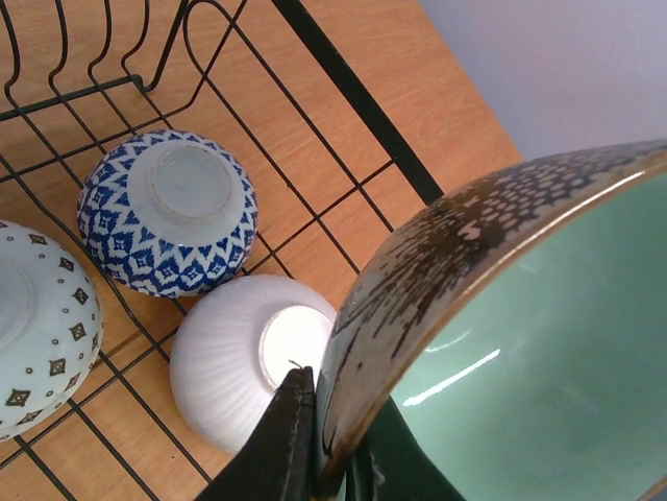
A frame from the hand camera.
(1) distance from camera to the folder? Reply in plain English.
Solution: I can't tell, because I don't see any folder.
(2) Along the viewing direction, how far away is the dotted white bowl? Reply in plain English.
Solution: Looks like 18.4 cm.
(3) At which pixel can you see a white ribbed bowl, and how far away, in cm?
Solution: x=250, y=360, 22.6 cm
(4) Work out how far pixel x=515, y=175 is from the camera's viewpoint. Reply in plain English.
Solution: Approximately 7.7 cm.
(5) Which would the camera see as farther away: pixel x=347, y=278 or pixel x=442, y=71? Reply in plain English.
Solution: Pixel x=442, y=71, it's more distant.
